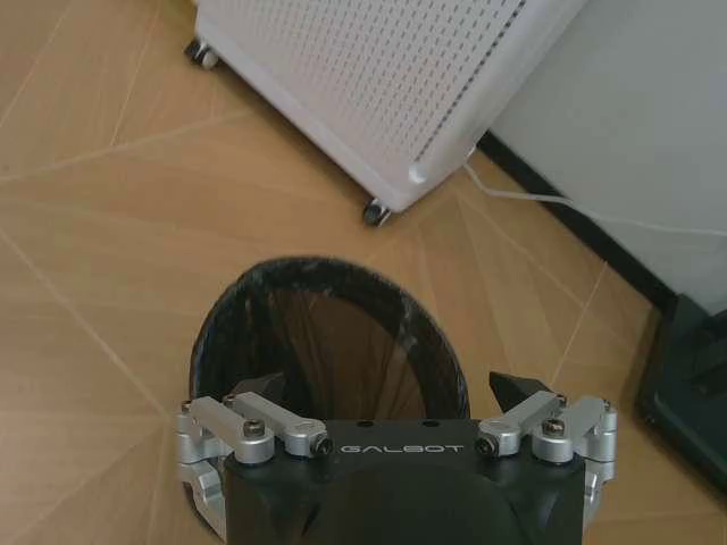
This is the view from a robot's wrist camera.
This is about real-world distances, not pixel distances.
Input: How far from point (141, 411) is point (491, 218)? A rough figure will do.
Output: 83 cm
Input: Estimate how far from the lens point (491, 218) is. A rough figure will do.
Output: 106 cm
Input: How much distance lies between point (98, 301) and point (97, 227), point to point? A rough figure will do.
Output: 12 cm
